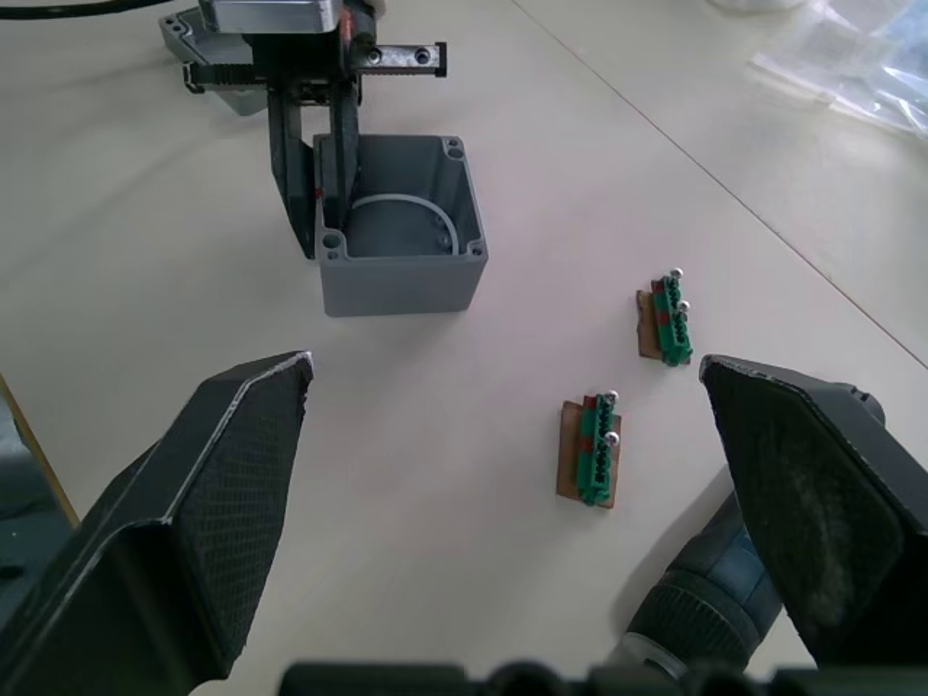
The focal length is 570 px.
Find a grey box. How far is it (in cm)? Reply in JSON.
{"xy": [392, 264], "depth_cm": 23.3}
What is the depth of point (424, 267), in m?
0.237
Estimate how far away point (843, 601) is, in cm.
6.5
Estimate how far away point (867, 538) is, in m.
0.062
